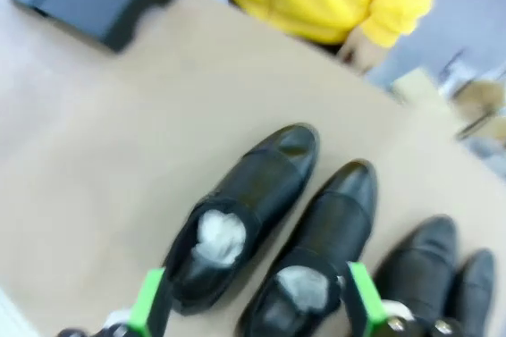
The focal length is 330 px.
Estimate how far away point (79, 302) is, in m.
0.369
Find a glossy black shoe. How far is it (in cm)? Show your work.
Position in the image: (261, 188)
Endpoints: (211, 193), (266, 236)
Size in pixels = sqrt((266 - 211)^2 + (236 - 193)^2) = 70 px
Real size ≈ 7.2 cm
Depth = focal length * real size / size in pixels = 330 * 7.2 / 70 = 33.9 cm
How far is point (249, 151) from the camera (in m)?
0.389
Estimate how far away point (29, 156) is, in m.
0.426
